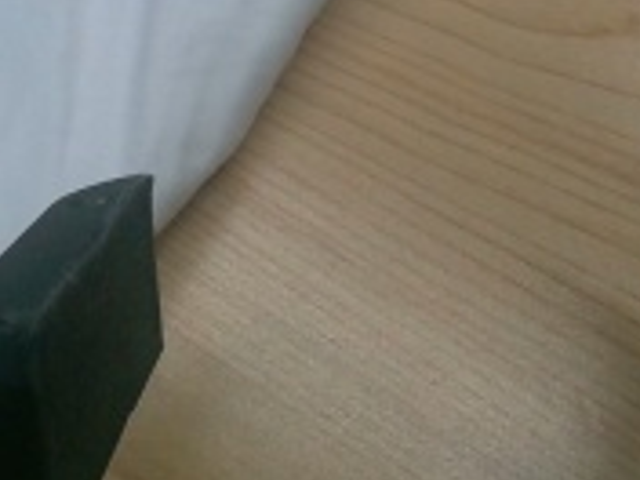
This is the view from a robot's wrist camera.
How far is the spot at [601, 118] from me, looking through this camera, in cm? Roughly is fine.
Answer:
13
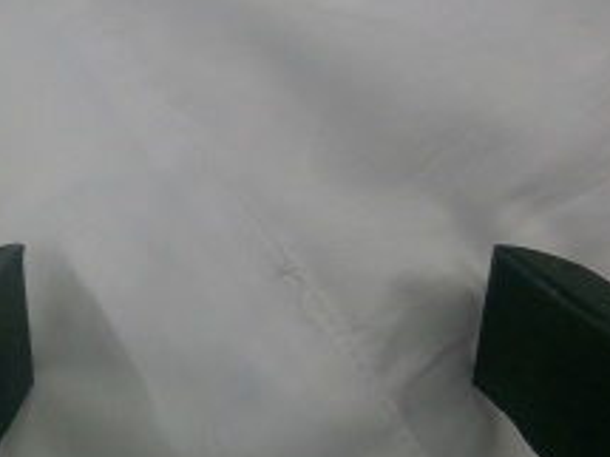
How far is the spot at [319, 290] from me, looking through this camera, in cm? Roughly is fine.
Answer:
10
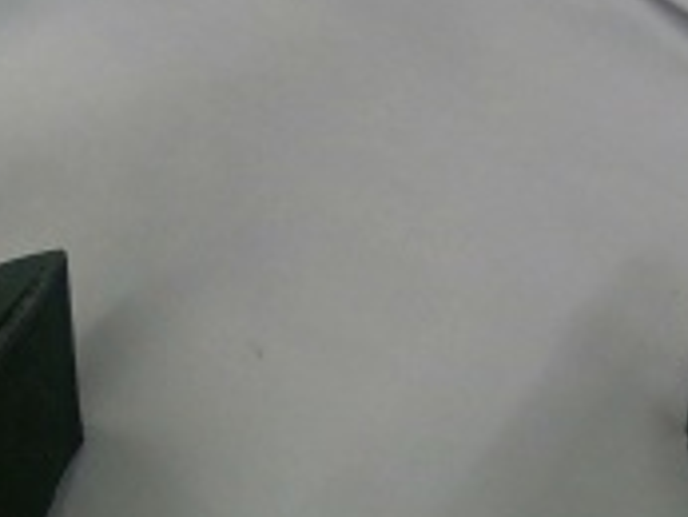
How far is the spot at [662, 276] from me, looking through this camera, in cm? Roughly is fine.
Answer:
11
